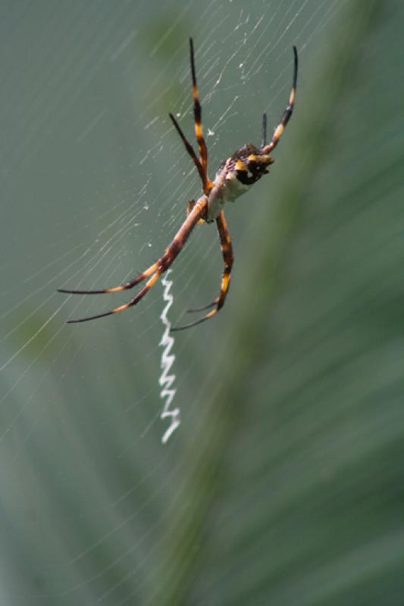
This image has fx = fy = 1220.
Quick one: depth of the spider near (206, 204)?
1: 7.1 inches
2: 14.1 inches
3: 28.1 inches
1: 7.1 inches

